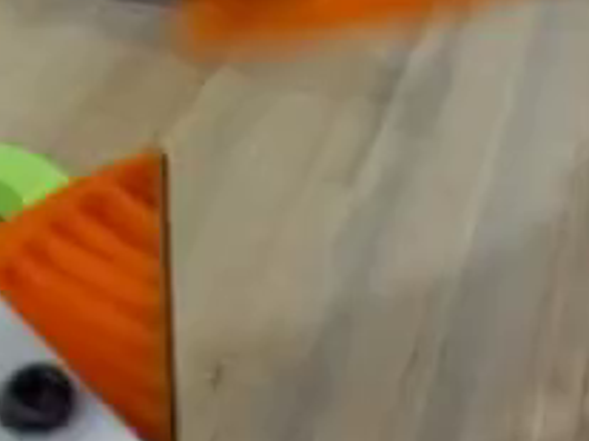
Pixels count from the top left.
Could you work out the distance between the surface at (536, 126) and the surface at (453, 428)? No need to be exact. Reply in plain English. Going straight from the surface at (536, 126) to the surface at (453, 428) covers 210 millimeters.
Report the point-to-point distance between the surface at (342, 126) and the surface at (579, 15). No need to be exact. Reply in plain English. The vector from the surface at (342, 126) to the surface at (579, 15) has a length of 211 millimeters.
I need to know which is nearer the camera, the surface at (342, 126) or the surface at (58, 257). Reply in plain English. Between the surface at (342, 126) and the surface at (58, 257), the one more in the foreground is the surface at (58, 257).
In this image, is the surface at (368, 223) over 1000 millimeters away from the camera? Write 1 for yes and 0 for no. 0
